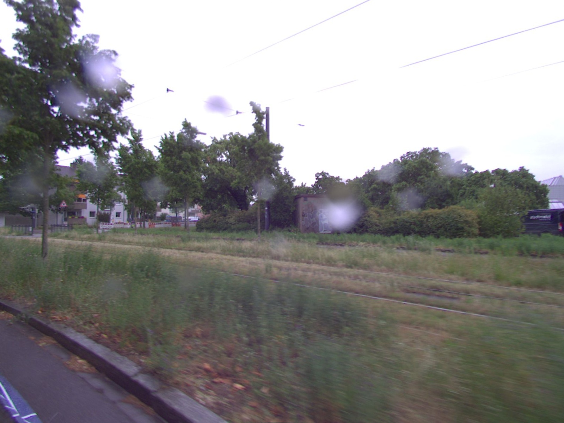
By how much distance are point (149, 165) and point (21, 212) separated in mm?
45822

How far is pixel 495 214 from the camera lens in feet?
72.5

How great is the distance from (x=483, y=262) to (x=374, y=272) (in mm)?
2772

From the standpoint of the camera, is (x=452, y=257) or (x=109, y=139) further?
(x=452, y=257)

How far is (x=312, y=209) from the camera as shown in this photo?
29.9m

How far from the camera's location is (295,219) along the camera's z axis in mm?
31506

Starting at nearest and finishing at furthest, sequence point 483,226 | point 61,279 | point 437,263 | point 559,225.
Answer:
point 61,279 < point 437,263 < point 483,226 < point 559,225

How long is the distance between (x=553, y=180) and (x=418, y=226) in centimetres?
7779

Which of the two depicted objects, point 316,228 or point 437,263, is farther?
point 316,228

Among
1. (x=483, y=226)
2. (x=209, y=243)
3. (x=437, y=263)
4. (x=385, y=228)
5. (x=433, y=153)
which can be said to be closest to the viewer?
(x=437, y=263)

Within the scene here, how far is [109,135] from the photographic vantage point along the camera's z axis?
27.5ft

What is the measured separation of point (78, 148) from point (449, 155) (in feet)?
256

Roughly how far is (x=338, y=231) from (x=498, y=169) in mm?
31975

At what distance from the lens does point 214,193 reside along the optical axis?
3833cm

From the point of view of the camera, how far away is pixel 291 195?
30795 mm

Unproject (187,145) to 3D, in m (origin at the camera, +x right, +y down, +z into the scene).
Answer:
(-5.70, -3.87, 21.12)

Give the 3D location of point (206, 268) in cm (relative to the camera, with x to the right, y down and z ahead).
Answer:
(-246, 178, 1137)

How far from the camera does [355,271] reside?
1040 cm

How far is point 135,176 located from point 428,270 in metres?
20.8

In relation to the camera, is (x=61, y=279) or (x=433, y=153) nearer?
(x=61, y=279)

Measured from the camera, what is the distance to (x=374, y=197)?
40927 millimetres

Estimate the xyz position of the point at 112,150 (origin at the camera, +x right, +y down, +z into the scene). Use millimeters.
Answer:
(-4396, -1545, 9095)

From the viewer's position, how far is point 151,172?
81.2 feet
